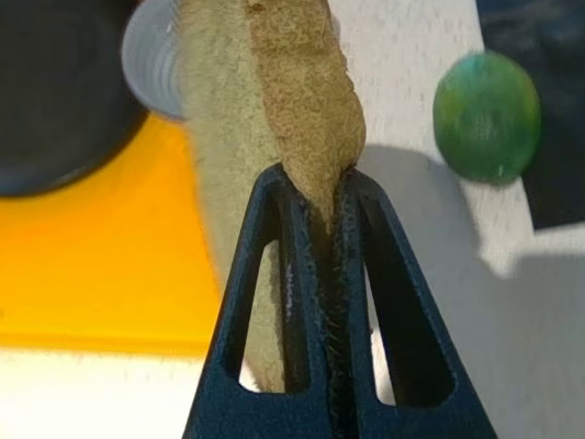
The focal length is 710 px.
So is point (136, 324) further from the camera than 0.2 m, would you say? Yes.
What's the z-distance of point (496, 352) from the camera? 0.431 m.
Judging from the image, how far is point (136, 324) from point (465, 227)? 0.220 m.
Quick one: depth of point (75, 266)? 0.474 m.
